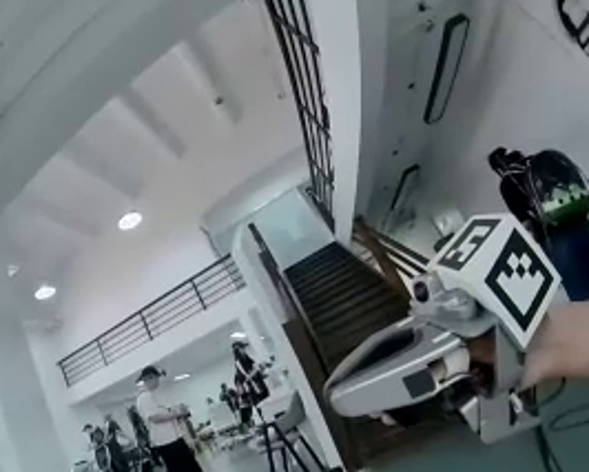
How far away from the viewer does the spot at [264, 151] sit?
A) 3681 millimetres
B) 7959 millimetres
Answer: B
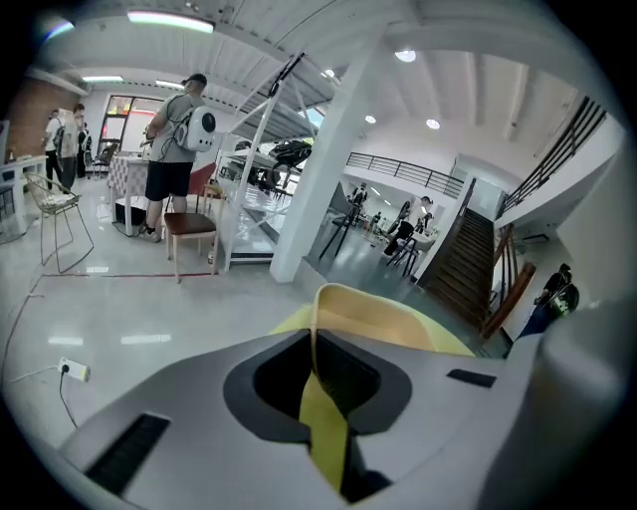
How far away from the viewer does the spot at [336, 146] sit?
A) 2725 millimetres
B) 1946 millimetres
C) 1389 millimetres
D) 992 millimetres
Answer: D
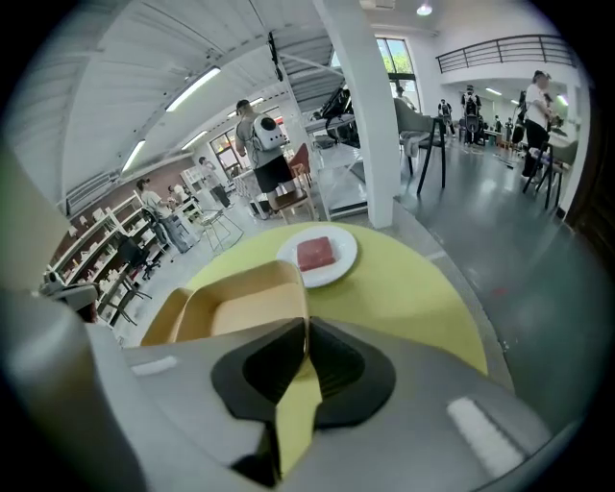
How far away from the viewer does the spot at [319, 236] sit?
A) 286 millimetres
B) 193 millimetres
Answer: A
